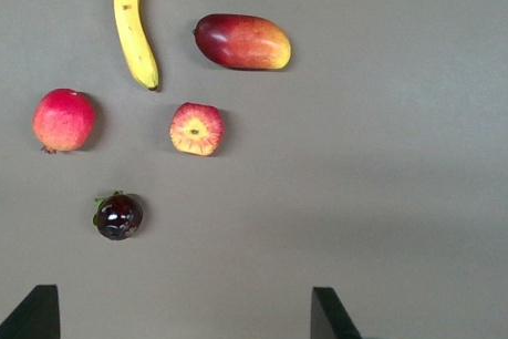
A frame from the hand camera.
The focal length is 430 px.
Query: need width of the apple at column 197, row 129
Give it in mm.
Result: 66 mm
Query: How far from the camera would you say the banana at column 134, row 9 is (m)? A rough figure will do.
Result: 0.54 m
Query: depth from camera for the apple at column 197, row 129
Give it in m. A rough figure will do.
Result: 0.52 m
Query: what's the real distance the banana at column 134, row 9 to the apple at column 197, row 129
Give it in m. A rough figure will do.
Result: 0.17 m
